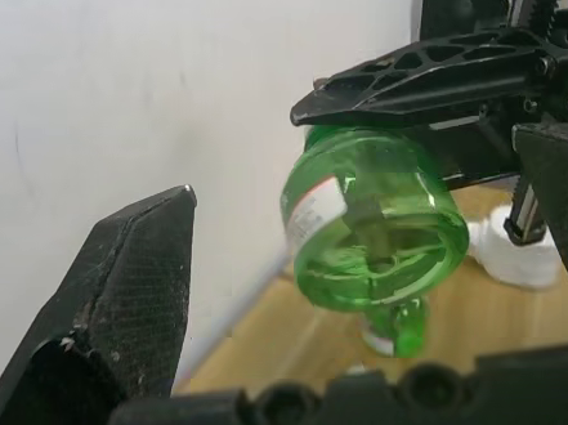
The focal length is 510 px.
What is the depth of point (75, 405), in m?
0.062
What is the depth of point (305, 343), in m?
0.343
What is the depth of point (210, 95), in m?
0.303
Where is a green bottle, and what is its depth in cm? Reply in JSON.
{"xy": [375, 226], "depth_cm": 11.7}
